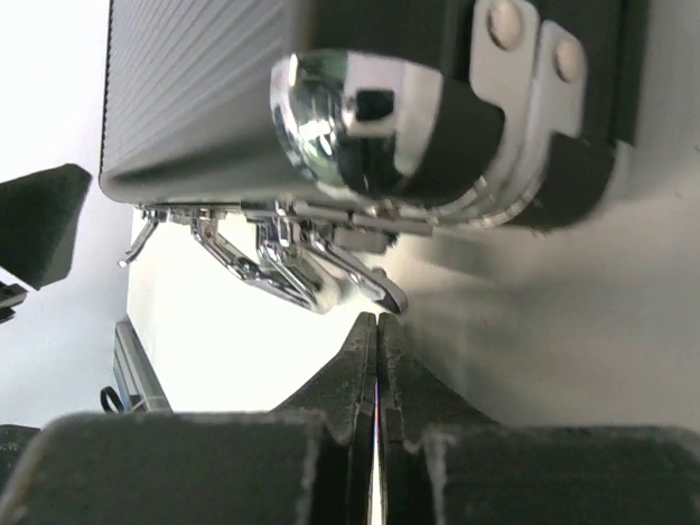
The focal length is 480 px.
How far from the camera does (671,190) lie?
8.3 cm

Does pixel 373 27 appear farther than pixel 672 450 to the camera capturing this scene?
Yes

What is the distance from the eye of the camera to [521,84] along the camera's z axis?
6.3 cm

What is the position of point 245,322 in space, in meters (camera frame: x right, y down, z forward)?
(-0.057, 0.034, 0.272)

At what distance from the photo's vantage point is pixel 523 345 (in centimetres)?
10.9

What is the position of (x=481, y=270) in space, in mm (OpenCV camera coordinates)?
(34, 2, 122)

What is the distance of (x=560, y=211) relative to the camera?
0.252 ft

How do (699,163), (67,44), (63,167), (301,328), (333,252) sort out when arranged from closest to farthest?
1. (699,163)
2. (333,252)
3. (301,328)
4. (63,167)
5. (67,44)

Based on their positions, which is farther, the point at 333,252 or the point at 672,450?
the point at 333,252

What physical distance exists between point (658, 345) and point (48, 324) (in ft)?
2.467

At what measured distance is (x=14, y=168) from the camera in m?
0.616

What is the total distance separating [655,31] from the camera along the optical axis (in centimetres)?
8.6

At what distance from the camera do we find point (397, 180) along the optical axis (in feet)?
0.203

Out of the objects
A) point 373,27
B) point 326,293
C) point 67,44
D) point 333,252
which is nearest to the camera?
point 373,27

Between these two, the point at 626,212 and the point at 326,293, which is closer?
the point at 626,212

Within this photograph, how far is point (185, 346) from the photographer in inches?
15.26

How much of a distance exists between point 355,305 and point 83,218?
2.008 ft

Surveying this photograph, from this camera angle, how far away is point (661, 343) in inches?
3.27

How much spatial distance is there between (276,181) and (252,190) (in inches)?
0.61

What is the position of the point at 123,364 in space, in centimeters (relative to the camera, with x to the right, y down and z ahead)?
(-27.6, 12.5, 60.9)

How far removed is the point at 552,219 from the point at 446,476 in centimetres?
5.9

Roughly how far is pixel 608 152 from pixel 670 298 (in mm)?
29

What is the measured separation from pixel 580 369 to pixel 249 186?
0.080 meters
